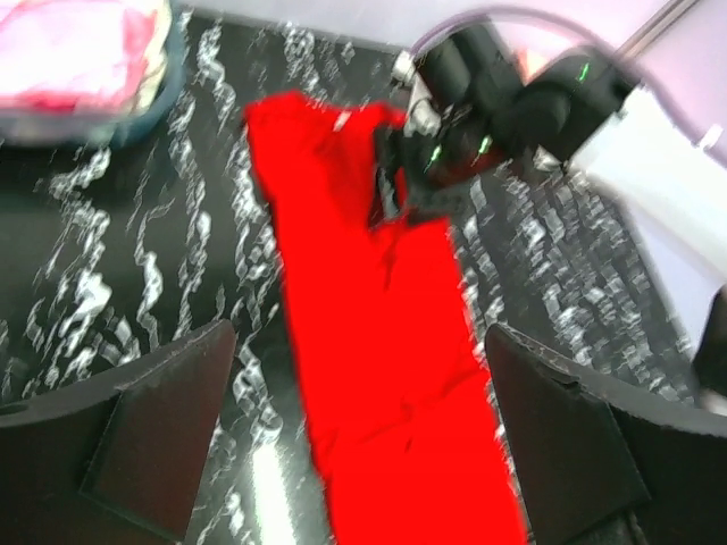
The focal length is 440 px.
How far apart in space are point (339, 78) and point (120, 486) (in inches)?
26.09

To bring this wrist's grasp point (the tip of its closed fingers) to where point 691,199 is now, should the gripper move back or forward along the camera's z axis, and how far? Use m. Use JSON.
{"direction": "forward", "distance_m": 0.158}

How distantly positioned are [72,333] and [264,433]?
19.7 centimetres

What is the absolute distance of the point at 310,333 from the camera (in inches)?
19.00

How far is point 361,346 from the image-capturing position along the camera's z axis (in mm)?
497

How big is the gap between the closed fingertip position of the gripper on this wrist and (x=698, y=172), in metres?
0.29

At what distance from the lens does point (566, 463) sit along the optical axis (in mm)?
93

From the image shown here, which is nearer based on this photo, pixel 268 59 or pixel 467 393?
pixel 467 393

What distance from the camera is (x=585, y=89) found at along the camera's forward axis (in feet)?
0.99

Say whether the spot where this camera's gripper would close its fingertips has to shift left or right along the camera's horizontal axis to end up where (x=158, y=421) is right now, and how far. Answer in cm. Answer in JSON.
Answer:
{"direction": "left", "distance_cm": 4.3}

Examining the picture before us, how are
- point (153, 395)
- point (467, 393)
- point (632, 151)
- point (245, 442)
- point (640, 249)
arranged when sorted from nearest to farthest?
point (153, 395)
point (632, 151)
point (245, 442)
point (467, 393)
point (640, 249)

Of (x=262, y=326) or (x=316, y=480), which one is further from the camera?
(x=262, y=326)

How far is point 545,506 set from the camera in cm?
10.3

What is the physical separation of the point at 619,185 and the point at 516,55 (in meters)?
0.60

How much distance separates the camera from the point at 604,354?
652mm

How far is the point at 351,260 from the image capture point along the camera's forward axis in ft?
1.75

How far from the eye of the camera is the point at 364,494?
0.44 meters

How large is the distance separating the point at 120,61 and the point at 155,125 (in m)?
0.10

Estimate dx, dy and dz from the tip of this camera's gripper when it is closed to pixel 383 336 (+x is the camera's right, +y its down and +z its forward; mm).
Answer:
(23, 50, 363)

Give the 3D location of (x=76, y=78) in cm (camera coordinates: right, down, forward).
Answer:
(-25.4, -17.4, 38.5)

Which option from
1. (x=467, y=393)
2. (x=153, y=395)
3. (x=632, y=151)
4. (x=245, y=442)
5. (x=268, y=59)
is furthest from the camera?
(x=268, y=59)

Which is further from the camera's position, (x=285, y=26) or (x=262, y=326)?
(x=285, y=26)

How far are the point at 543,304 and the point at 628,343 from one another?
0.17m

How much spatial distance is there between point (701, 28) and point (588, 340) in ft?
1.93

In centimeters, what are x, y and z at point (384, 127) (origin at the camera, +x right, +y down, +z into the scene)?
(2.0, -15.6, 46.2)

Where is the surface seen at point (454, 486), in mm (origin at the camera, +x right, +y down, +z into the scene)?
(97, 228, 478)

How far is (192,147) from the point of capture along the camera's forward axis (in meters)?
0.52
